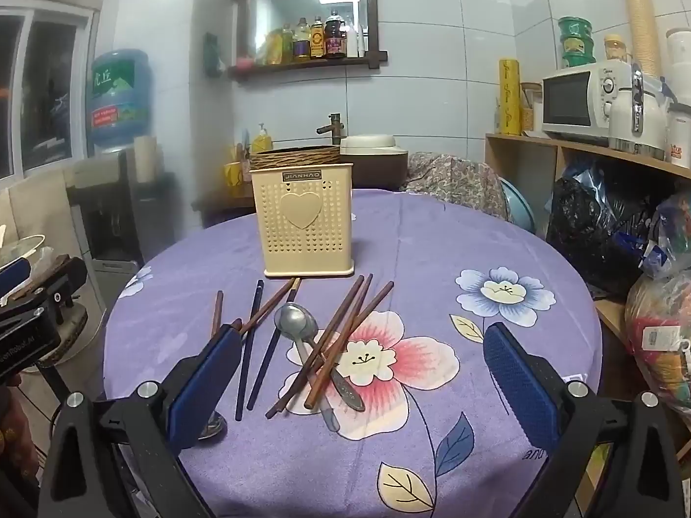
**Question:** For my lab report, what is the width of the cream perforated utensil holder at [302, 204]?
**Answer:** 13.1 centimetres.

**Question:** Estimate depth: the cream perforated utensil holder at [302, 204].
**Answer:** 39.8 centimetres.

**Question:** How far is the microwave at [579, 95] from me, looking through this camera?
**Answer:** 70.3 centimetres.

